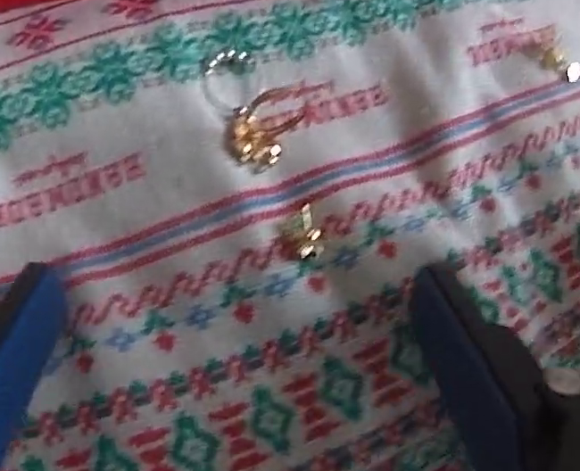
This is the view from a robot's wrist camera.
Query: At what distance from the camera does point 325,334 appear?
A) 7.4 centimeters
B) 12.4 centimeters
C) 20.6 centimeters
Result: B
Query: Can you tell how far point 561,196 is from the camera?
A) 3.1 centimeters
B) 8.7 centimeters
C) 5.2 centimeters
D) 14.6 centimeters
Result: D
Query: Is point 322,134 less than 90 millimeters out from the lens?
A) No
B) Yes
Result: A
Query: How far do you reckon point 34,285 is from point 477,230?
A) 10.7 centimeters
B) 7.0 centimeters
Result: A
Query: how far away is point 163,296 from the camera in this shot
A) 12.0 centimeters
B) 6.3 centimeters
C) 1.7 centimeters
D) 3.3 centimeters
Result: A
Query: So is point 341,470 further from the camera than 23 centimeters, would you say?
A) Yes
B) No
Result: B
